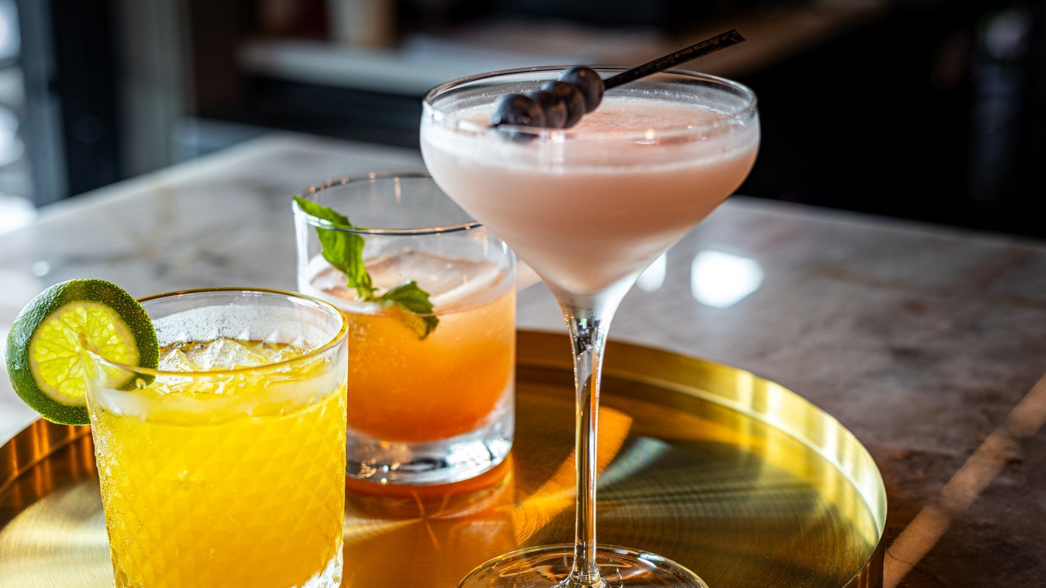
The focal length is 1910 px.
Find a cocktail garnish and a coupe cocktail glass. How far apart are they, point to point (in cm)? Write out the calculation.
Cocktail garnish: at (585, 90), depth ~ 54.2 cm
Coupe cocktail glass: at (590, 273), depth ~ 56.7 cm
Difference across the image ~ 5.1 cm
Depth difference = 56.7 - 54.2 = 2.5 cm
Straight-line distance = sqrt(difference across the image**2 + depth difference**2) = sqrt(5.1**2 + 2.5**2) = 5.7 cm
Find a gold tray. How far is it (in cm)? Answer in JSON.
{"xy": [416, 549], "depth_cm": 62.5}
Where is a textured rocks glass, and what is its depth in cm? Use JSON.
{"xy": [225, 461], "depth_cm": 56.3}
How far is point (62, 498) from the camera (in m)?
0.663
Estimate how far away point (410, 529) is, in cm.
63.9
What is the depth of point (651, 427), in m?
0.722
